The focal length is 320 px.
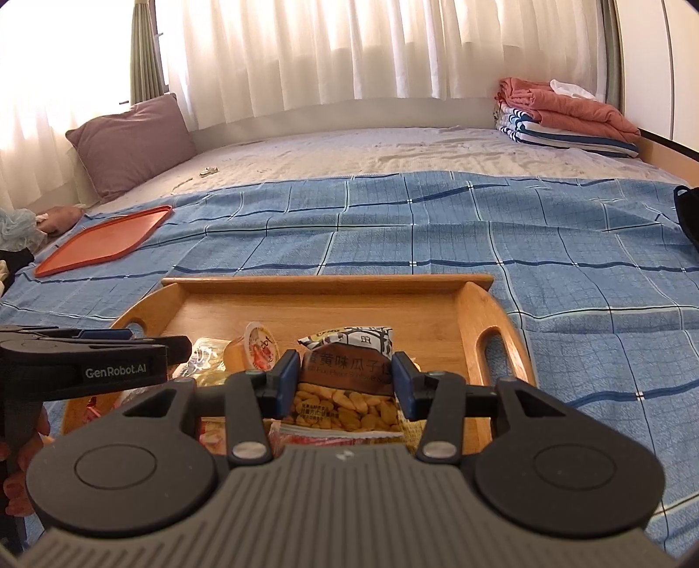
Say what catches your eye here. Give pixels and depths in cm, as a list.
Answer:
- seed packet (349, 349): 12.9 cm
- wooden tray (475, 323): 25.7 cm
- blue checked blanket (524, 261): 35.4 cm
- snack packet (344, 385): 12.3 cm

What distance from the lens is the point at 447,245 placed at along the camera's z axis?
40.0 cm

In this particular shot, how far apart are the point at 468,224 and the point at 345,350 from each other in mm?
350

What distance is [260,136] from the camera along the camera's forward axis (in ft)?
4.826

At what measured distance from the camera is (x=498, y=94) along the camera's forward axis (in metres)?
1.190

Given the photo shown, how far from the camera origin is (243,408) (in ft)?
0.239

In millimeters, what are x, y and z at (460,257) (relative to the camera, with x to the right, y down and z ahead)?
(138, -25, 377)

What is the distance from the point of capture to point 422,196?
20.65 inches

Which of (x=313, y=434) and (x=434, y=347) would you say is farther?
(x=434, y=347)

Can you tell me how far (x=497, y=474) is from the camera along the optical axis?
1.82 inches

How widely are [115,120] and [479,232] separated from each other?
143.6cm

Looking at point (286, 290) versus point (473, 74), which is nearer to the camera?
point (286, 290)

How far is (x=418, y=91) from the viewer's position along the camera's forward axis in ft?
4.032

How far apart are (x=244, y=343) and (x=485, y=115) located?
148.0 centimetres

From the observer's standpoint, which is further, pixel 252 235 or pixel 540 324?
pixel 252 235

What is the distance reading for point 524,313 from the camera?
27.8cm

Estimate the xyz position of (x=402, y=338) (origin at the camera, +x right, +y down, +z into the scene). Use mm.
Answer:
(48, 51, 269)

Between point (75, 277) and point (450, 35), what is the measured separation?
1.529 meters
